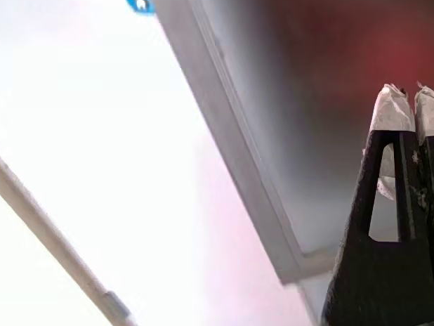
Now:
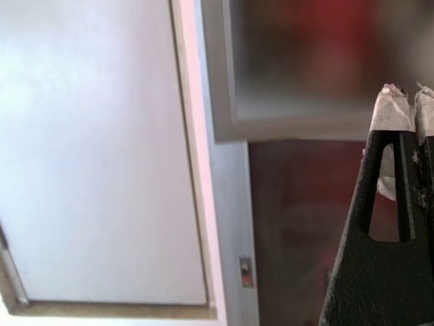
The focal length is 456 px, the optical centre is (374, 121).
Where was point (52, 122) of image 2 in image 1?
[131, 207]
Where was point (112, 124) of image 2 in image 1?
[186, 200]
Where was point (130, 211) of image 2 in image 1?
[227, 274]
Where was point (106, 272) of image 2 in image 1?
out of view
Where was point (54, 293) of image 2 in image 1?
out of view
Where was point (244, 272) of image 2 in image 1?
out of view
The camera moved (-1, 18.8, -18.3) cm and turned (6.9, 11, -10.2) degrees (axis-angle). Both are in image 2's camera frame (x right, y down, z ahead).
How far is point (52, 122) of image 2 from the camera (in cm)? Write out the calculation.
In image 1: (131, 207)
Lens distortion: too large to triangulate
Estimated depth ≈ 104.5 cm
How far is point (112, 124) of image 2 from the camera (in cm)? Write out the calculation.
In image 1: (186, 200)
Lens distortion: small
Corrected for the turn = (186, 200) rotated by (-6.9, -11, 10.2) degrees = (48, 222)
Disparity in y = 222 − 124 = 98 px
Pixels from centre = 222 − 121 = 101 px
Depth = (focal length × move down − pixels from centre × move ahead) ÷ disparity = (456 × 18.8 − 101 × (-18.3)) ÷ 98 = (8572.8 − (-1848.3)) ÷ 98 = 10421.1 ÷ 98 = 106.3 cm
